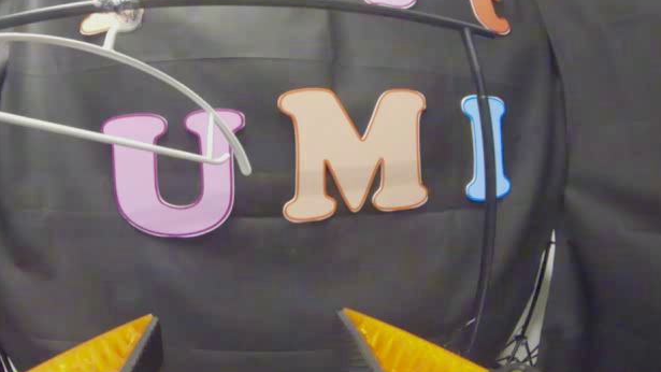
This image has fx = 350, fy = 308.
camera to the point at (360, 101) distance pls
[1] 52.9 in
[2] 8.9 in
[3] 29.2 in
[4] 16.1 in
[3]

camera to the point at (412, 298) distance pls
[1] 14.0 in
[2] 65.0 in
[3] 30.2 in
[3]

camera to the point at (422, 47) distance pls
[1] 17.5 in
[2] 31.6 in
[2]

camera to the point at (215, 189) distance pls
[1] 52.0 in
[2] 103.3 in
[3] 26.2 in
[3]

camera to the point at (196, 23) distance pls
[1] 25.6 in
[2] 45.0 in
[1]

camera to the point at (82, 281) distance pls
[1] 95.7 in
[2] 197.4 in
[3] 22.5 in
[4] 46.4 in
[3]

